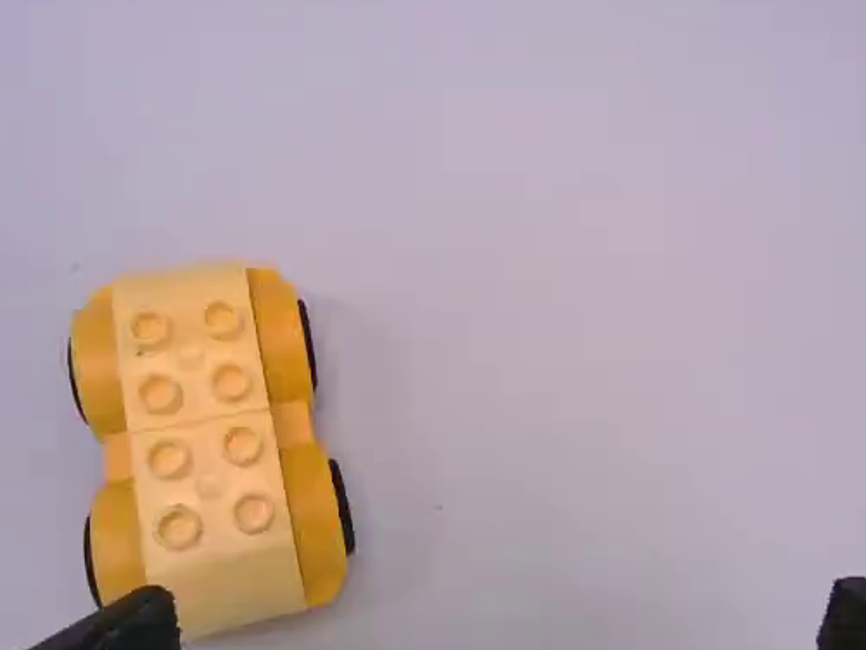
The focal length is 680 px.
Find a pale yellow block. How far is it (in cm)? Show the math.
Position in the image: (211, 495)
Edge pixels: (195, 423), (233, 627)
Apparent size = sqrt((233 - 195)^2 + (627 - 423)^2) = 208 px
Physical size ≈ 4.9 cm
Distance = focal length * physical size / apparent size = 680 * 4.9 / 208 = 16.0 cm
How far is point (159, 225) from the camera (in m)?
0.211
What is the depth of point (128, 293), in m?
0.165
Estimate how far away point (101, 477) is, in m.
0.185
